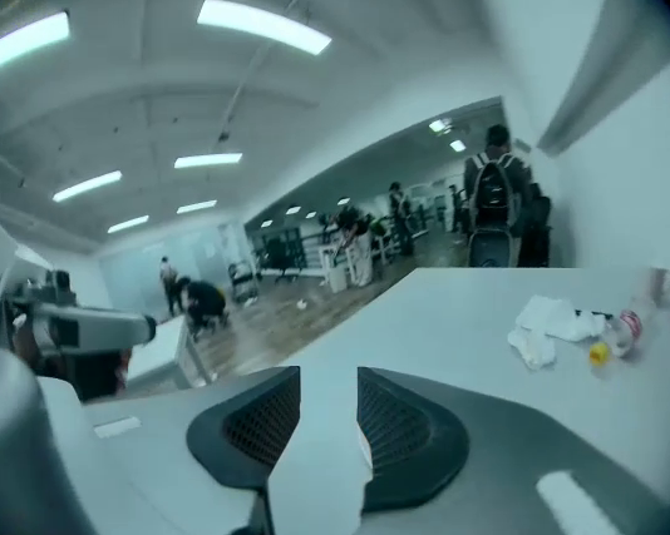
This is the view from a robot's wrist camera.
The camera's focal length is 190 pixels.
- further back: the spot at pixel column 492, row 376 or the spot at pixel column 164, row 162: the spot at pixel column 164, row 162
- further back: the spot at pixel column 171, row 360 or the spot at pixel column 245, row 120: the spot at pixel column 245, row 120
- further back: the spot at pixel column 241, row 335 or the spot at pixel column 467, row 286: the spot at pixel column 241, row 335
